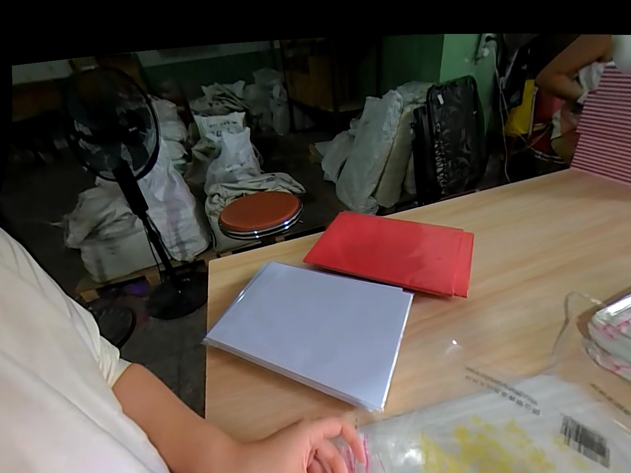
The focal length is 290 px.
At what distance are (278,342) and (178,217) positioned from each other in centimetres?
162.9

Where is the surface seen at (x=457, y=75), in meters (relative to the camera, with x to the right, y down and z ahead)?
(0.971, -1.102, 1.987)

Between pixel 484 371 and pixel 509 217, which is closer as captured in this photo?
pixel 484 371

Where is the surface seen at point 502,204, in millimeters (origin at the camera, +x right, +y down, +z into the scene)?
(519, -88, 807)

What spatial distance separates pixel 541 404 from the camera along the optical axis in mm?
373

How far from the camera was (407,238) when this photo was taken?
0.63 metres

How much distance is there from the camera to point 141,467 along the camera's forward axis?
0.23m

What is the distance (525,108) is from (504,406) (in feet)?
8.40

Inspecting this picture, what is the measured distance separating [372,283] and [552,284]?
33.5 cm

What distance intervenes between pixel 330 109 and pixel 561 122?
180.9 centimetres

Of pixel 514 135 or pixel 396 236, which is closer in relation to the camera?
pixel 396 236

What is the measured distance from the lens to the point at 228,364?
47.7cm

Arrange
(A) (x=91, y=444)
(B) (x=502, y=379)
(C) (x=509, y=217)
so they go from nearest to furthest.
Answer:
(A) (x=91, y=444) → (B) (x=502, y=379) → (C) (x=509, y=217)

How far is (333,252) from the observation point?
0.66 m

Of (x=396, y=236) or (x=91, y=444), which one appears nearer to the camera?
(x=91, y=444)

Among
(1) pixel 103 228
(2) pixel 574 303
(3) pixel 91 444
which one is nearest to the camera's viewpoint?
(3) pixel 91 444

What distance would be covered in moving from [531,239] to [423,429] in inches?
20.72

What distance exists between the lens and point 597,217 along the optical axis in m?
0.69

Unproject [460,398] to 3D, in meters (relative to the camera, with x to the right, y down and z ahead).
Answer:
(0.196, 0.219, 0.393)

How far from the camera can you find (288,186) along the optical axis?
2.04m

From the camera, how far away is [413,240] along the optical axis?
0.63 m

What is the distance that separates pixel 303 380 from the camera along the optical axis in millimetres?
420

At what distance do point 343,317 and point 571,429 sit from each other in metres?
0.32
